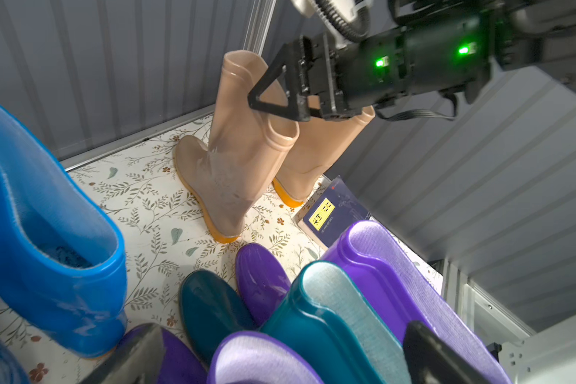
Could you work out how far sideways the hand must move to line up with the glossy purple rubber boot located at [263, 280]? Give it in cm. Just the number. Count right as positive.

-2.9

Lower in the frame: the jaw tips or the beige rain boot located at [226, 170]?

the jaw tips

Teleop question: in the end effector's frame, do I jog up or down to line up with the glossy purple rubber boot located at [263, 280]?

down

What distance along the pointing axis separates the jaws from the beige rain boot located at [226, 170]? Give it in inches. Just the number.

11.0

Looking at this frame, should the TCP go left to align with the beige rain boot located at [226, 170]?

yes

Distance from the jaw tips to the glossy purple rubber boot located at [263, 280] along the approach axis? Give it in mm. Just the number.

231

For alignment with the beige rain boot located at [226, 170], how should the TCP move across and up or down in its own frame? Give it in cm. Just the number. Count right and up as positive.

-8.1, -5.2

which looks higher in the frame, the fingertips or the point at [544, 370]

the fingertips

